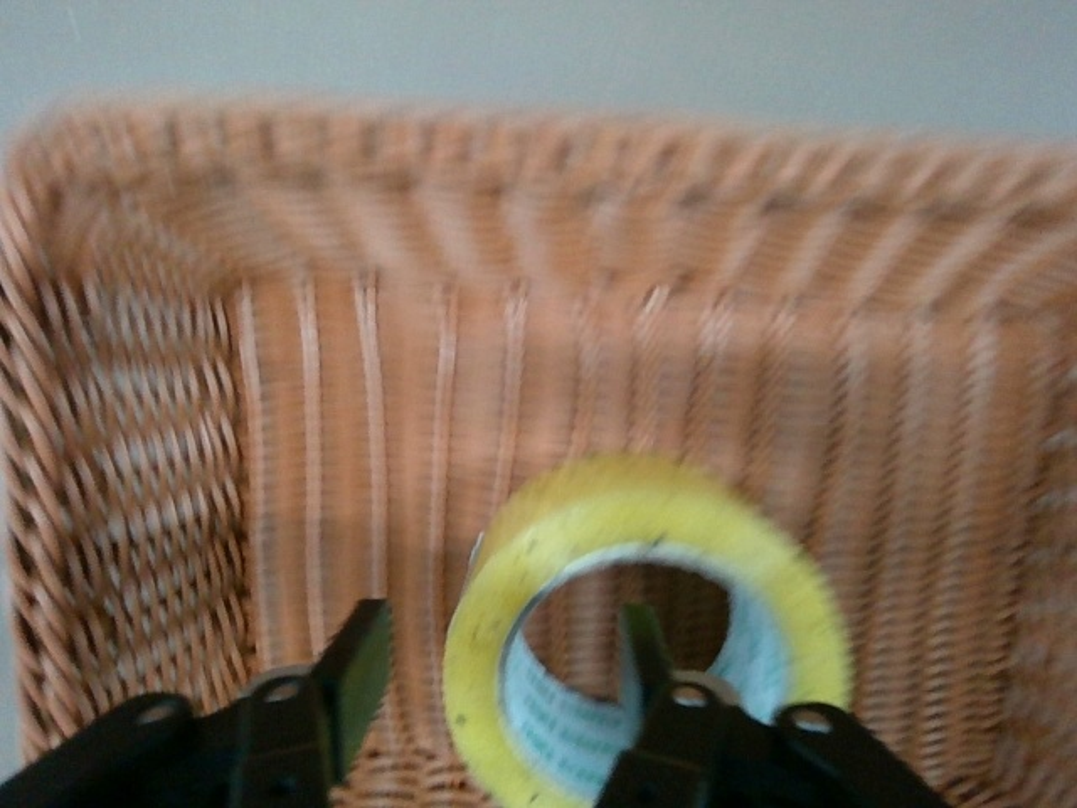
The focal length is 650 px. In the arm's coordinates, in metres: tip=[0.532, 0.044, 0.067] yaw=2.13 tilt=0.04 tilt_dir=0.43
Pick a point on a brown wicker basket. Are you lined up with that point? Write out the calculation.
Brown wicker basket: at (305, 332)
Going straight down, the gripper lands at: (505, 635)
Gap right in the image ≈ -0.068 m
Gap up in the image ≈ 0.082 m
Image right, in the arm's axes = (cos(yaw), sin(yaw)) = (cos(2.13), sin(2.13)) = (-0.531, 0.848)
Image up, in the arm's axes = (-sin(yaw), cos(yaw)) = (-0.848, -0.531)
Move = gap right × image right + gap up × image up = -0.068 × (-0.531, 0.848) + 0.082 × (-0.848, -0.531) = (-0.033, -0.101) m
Goal = tip + move = (0.532, 0.044) + (-0.033, -0.101) = (0.499, -0.057) m
Distance to move = √((-0.033)² + (-0.101)²) = 0.106 m
Lined up (within 0.02 m)? 0.106 ≥ 0.02, so no
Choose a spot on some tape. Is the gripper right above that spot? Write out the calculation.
Tape: at (541, 744)
Going straight down, the gripper lands at: (505, 635)
Gap right in the image ≈ 0.008 m
Gap up in the image ≈ -0.042 m
Image right, in the arm's axes = (cos(yaw), sin(yaw)) = (cos(2.13), sin(2.13)) = (-0.531, 0.848)
Image up, in the arm's axes = (-sin(yaw), cos(yaw)) = (-0.848, -0.531)
Move = gap right × image right + gap up × image up = 0.008 × (-0.531, 0.848) + (-0.042) × (-0.848, -0.531) = (0.031, 0.029) m
Goal = tip + move = (0.532, 0.044) + (0.031, 0.029) = (0.563, 0.073) m
Distance to move = √(0.031² + 0.029²) = 0.042 m
Lined up (within 0.02 m)? 0.042 ≥ 0.02, so no
